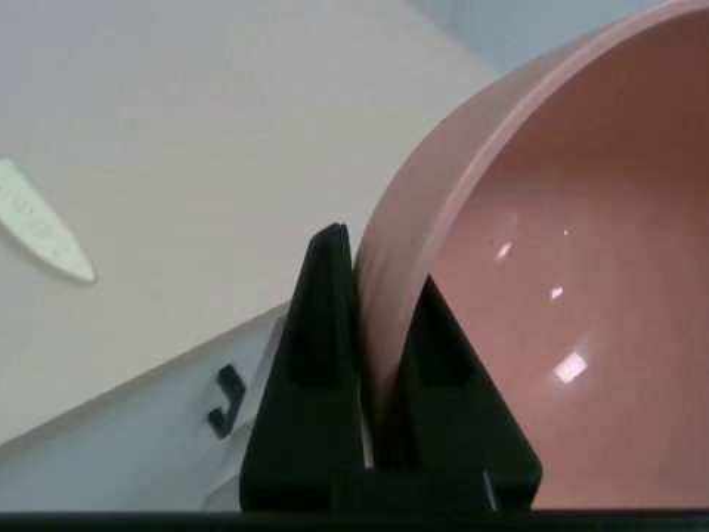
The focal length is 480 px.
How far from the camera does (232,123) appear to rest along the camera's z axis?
39.9cm

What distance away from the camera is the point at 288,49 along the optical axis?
1.773 feet

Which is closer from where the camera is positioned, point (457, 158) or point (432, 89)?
point (457, 158)

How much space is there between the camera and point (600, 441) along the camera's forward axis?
156 mm

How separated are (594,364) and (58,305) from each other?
241 millimetres

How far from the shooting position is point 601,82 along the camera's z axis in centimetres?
12.6

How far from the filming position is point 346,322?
8.6 centimetres

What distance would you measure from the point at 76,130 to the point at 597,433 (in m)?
0.357

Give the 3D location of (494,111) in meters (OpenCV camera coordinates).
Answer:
(0.024, -0.027, 0.085)

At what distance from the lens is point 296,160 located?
38.9cm

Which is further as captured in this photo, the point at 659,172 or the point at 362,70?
the point at 362,70

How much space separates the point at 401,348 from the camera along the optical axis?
0.080m

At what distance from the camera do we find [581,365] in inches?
6.46

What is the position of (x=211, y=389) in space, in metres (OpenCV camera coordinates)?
(-0.109, 0.094, 0.364)

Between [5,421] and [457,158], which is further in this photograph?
[5,421]

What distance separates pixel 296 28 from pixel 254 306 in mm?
448

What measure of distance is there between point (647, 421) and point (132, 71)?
437 millimetres

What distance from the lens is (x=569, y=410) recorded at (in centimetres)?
16.0

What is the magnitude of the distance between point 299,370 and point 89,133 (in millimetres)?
330

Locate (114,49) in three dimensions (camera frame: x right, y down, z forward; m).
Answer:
(-0.217, -0.195, 0.425)

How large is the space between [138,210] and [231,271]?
73mm

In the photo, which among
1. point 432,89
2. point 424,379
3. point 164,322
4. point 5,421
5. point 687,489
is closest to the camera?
point 424,379

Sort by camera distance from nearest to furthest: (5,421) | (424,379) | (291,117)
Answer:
(424,379) < (5,421) < (291,117)
